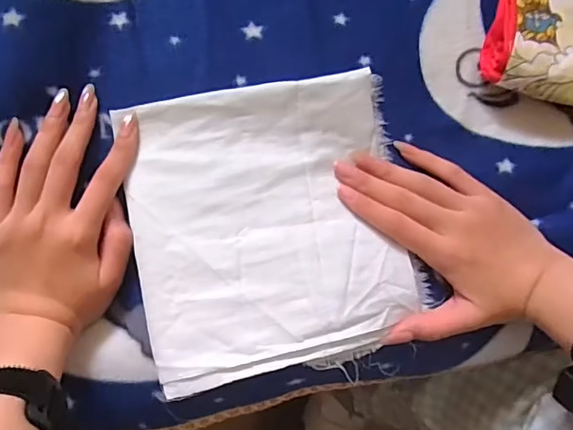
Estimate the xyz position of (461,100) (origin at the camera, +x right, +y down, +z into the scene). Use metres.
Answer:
(0.135, -0.089, 0.389)

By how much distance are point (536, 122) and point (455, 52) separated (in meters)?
0.085

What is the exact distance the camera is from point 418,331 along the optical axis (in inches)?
13.86

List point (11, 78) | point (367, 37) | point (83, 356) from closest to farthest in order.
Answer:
point (11, 78) → point (83, 356) → point (367, 37)

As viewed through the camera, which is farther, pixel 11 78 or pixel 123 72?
pixel 123 72

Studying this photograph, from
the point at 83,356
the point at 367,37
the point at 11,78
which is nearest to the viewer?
the point at 11,78

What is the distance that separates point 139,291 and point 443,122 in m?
0.260

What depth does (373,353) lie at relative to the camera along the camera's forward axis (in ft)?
1.171

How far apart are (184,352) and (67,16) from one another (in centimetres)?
24.1

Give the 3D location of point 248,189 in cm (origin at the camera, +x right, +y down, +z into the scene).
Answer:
(-2.7, -1.8, 34.7)

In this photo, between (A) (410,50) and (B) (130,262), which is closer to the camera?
(B) (130,262)

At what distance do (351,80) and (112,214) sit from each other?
0.630 ft

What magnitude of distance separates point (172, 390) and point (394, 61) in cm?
28.8

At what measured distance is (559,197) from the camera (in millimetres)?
390

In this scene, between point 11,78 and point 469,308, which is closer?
point 11,78

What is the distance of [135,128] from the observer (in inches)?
13.45

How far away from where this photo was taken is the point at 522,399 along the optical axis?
42.3 cm

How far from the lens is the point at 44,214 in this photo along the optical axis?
30.7 cm

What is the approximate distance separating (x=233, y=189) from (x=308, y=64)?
111 mm

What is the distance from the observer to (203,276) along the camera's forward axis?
0.332 metres

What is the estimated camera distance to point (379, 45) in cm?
38.0

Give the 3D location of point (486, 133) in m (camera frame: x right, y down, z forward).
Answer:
(0.155, -0.063, 0.392)

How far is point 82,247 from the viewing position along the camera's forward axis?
315 mm
